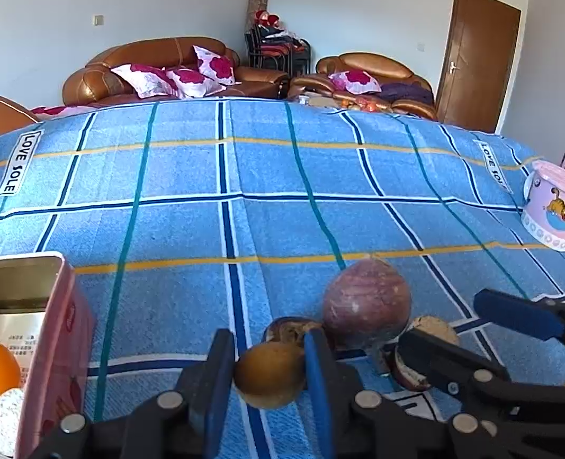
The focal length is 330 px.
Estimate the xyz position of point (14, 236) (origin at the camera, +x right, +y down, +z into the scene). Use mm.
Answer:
(-231, 1, 209)

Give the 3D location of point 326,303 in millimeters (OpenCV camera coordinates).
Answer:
(23, 37, 161)

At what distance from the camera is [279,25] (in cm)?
358.4

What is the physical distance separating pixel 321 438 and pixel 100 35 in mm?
2895

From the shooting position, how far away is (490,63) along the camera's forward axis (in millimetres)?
3076

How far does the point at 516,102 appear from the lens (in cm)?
303.3

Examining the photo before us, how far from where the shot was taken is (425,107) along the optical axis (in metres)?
2.954

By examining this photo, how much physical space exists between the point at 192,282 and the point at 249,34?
410.6cm

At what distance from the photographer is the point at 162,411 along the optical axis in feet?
0.225

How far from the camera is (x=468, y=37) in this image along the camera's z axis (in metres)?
3.022

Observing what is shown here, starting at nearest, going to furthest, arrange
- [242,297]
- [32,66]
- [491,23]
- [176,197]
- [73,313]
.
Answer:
[73,313]
[242,297]
[176,197]
[32,66]
[491,23]

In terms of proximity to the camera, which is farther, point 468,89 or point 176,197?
point 468,89

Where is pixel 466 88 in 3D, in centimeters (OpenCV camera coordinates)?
(233.7, -184.2, 336.7)

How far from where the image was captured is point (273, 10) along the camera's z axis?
3.677 meters

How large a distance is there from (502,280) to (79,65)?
2755 mm

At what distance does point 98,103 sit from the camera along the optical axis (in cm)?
173.7

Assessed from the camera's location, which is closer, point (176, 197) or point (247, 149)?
point (176, 197)

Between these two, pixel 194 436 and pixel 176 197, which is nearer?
pixel 194 436

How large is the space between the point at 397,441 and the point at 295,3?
462.7cm

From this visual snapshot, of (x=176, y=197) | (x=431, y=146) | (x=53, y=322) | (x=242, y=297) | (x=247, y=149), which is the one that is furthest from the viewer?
(x=431, y=146)

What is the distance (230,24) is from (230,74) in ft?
4.320

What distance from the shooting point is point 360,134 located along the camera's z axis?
362 millimetres

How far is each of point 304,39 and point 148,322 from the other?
4409 mm
